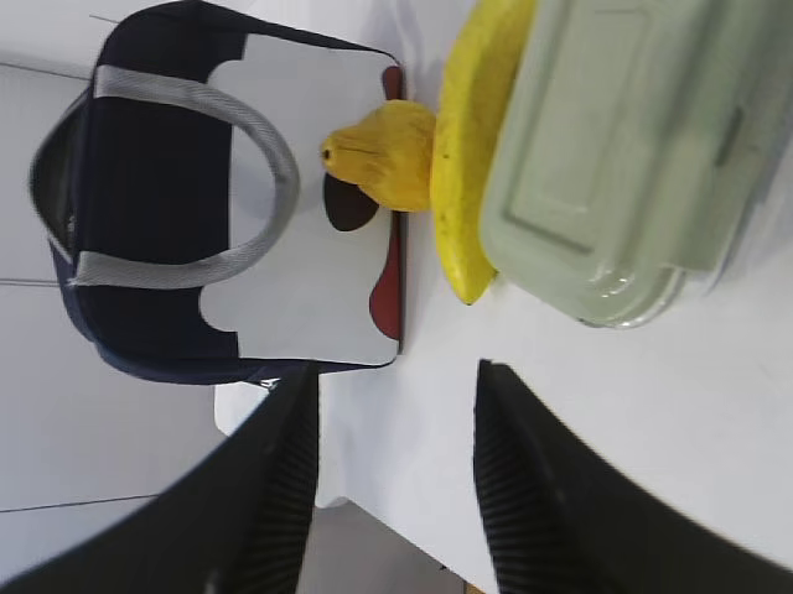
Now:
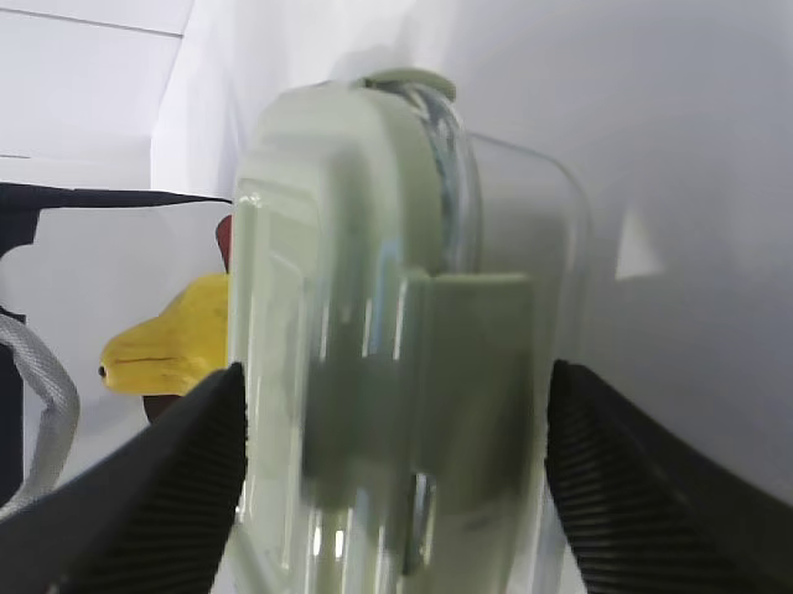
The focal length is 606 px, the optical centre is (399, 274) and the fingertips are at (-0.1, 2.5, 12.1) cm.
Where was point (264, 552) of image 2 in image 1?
[549, 213]
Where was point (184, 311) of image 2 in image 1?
[385, 121]
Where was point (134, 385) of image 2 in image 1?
[346, 170]
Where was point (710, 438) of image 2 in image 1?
out of view
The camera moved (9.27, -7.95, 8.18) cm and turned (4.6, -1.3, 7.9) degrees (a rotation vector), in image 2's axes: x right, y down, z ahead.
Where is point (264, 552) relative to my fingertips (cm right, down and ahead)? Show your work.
In image 1: (549, 213)
Lens distortion: small
Without the rotation = (549, 213) rotated by (-4.6, 1.3, -7.9) degrees = (556, 241)
Disparity in y = 241 - 552 = -311 px
Pixels from centre = 241 - 274 = -33 px
Depth = (focal length · move down - pixels from centre · move ahead) / disparity = (606 · (-7.95) - (-33) · 8.18) / (-311) = (-4817.7 - (-269.94)) / (-311) = -4547.76 / (-311) = 14.6 cm
Right of the camera = (x - centre x) · depth / focal length = (264 - 399) · 14.6 / 606 = -3.3 cm
Down from the camera = (y - centre y) · depth / focal length = (552 - 274) · 14.6 / 606 = 6.7 cm
Offset = (right, down, depth) - fingertips = (-3.3, 6.7, 14.6) - (-0.1, 2.5, 12.1) = (-3.2, 4.2, 2.5) cm
Is that point where the fingertips would close? no
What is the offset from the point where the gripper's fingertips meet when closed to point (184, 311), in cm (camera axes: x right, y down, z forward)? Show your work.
In image 1: (385, 121)
Lens distortion: small
Without the rotation = (385, 121) rotated by (-4.6, 1.3, -7.9) degrees = (382, 174)
Disparity in x = 382 - 184 = 198 px
Pixels from centre = 382 - 399 = -17 px
Depth = (focal length · move right - pixels from centre · move ahead) / disparity = (606 · 9.27 - (-17) · 8.18) / 198 = (5617.62 - (-139.06)) / 198 = 5756.68 / 198 = 29.1 cm
Right of the camera = (x - centre x) · depth / focal length = (184 - 399) · 29.1 / 606 = -10.3 cm
Down from the camera = (y - centre y) · depth / focal length = (311 - 274) · 29.1 / 606 = 1.8 cm
Offset = (right, down, depth) - fingertips = (-10.3, 1.8, 29.1) - (-0.1, 2.5, 12.1) = (-10.2, -0.7, 17.0) cm
Is that point where the fingertips would close? no
